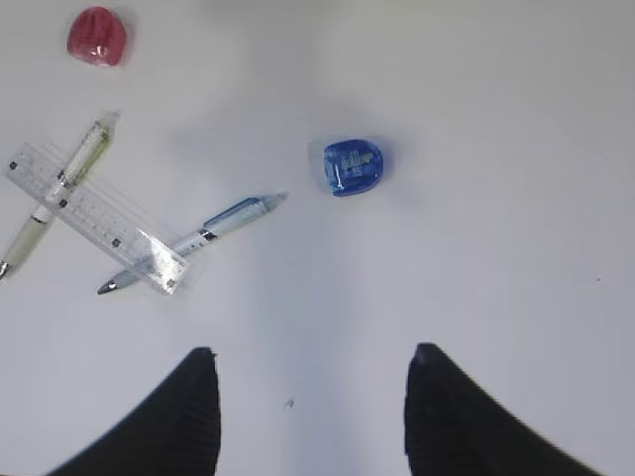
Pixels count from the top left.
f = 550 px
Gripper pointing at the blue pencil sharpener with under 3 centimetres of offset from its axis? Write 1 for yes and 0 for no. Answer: 0
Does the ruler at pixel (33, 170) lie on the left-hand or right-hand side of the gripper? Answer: Left.
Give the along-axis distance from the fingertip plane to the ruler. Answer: 30.8 centimetres.
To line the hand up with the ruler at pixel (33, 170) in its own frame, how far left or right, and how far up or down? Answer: Left: 20.1 centimetres / down: 4.6 centimetres.
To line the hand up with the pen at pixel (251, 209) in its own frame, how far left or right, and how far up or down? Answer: Left: 3.6 centimetres / down: 6.2 centimetres.
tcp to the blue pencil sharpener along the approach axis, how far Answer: 26.1 centimetres.
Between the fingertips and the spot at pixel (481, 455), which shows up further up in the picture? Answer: The fingertips.
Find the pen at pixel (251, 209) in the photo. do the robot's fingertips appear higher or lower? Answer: Lower.
